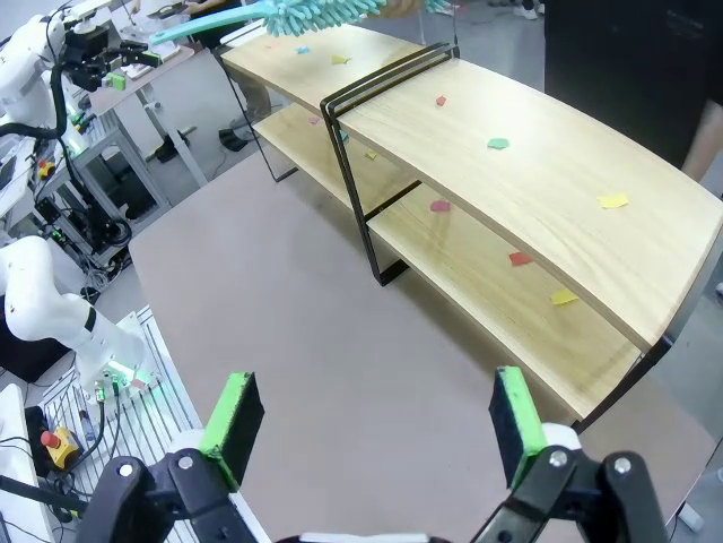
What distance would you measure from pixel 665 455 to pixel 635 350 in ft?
0.737

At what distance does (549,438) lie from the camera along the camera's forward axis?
0.098 meters

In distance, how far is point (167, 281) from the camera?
0.834 metres

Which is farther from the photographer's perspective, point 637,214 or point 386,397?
point 386,397

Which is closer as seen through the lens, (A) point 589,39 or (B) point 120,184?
(A) point 589,39

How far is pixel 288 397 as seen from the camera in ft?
2.064

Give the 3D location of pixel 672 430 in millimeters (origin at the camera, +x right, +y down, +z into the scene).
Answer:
(468, 227, 458)

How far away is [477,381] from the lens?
583 mm

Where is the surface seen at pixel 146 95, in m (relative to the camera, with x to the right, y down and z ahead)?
(-1.119, -0.953, 1.758)

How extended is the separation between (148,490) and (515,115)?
44.2cm

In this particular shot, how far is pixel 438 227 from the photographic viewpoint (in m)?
0.557

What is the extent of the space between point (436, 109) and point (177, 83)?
4.007m

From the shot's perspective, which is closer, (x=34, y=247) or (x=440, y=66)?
(x=440, y=66)

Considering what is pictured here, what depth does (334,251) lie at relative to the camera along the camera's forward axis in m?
0.781

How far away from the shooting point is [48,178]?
1.663m

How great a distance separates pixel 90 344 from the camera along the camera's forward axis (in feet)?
2.477

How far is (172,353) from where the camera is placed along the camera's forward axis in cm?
72.0

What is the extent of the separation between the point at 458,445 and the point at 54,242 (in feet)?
8.020

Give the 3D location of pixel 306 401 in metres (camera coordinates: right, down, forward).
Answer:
(-0.088, 0.190, 0.620)

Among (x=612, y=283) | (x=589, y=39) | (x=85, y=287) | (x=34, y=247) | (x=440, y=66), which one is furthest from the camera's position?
(x=85, y=287)

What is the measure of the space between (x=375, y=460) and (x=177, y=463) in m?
0.507

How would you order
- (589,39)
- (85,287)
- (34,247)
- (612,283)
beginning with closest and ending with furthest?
(612,283)
(589,39)
(34,247)
(85,287)

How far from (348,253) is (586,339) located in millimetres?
467
